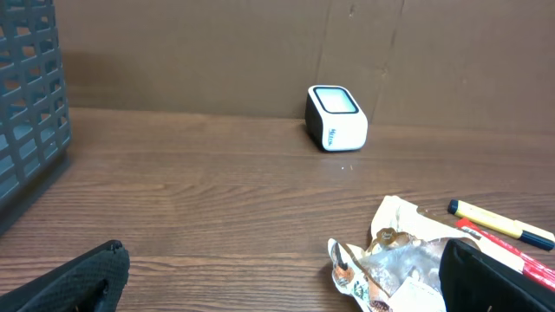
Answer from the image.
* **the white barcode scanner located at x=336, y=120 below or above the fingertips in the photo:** above
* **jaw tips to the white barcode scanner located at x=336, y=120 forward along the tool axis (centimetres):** 39.5
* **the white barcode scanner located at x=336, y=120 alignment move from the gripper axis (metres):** right 0.097; down 0.084
